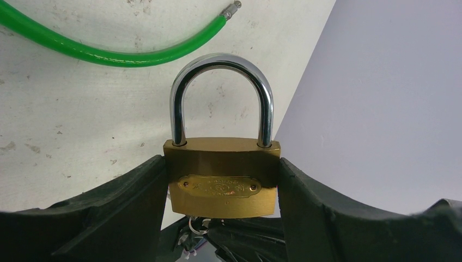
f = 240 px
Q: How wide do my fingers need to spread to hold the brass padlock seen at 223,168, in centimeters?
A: Somewhere near 5.4 cm.
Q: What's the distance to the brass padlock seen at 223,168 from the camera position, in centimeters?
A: Depth: 12.9 cm.
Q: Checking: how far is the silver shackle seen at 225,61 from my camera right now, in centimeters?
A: I'd say 12.0 cm.
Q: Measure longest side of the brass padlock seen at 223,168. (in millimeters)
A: Maybe 93 mm.
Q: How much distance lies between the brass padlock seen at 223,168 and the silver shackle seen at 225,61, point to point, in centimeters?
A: Looks like 5.7 cm.
